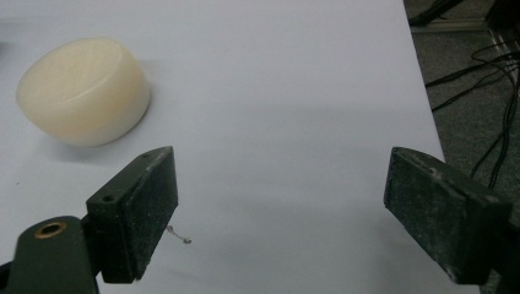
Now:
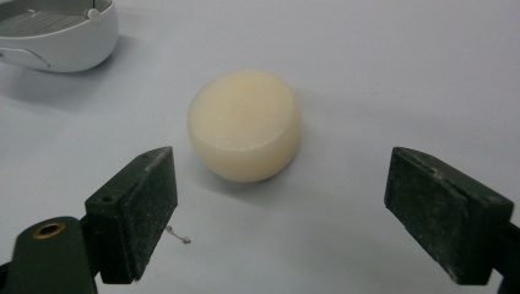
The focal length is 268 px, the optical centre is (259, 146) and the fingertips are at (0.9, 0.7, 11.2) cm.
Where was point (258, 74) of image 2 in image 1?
[94, 39]
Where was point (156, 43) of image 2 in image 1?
[33, 43]
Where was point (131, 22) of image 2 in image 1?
[10, 29]
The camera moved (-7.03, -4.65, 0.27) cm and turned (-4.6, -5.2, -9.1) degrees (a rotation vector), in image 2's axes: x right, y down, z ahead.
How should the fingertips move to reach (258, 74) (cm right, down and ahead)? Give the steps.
Match in image 1: (94, 39)
Lens distortion: small
Corrected for the turn = (94, 39) rotated by (4.6, 5.2, 9.1) degrees = (140, -4)
Disparity in x = 140 - 258 = -118 px
Pixels from centre = 140 - 259 = -119 px
Depth = (focal length · move right - pixels from centre · move ahead) / disparity = (268 · (-7.03) - (-119) · 0.27) / (-118) = (-1884.04 - (-32.13)) / (-118) = -1851.91 / (-118) = 15.7 cm
Right of the camera = (x - centre x) · depth / focal length = (258 - 259) · 15.7 / 268 = -0.1 cm
Down from the camera = (y - centre y) · depth / focal length = (74 - 146) · 15.7 / 268 = -4.2 cm
From the fingertips = (right, down, depth) - fingertips = (-0.1, -4.2, 15.7) - (0.9, 0.7, 11.2) = (-1.0, -4.9, 4.5) cm
Between the fingers? no
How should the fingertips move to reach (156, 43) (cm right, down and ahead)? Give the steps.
Match in image 1: (33, 43)
Lens distortion: small
Corrected for the turn = (33, 43) rotated by (4.6, 5.2, 9.1) degrees = (84, -7)
Disparity in x = 84 - 156 = -72 px
Pixels from centre = 84 - 259 = -175 px
Depth = (focal length · move right - pixels from centre · move ahead) / disparity = (268 · (-7.03) - (-175) · 0.27) / (-72) = (-1884.04 - (-47.25)) / (-72) = -1836.79 / (-72) = 25.5 cm
Right of the camera ≈ -9.9 cm
Down from the camera ≈ -9.9 cm
From the fingertips = (right, down, depth) - fingertips = (-9.9, -9.9, 25.5) - (0.9, 0.7, 11.2) = (-10.8, -10.6, 14.3) cm
Between the fingers? no
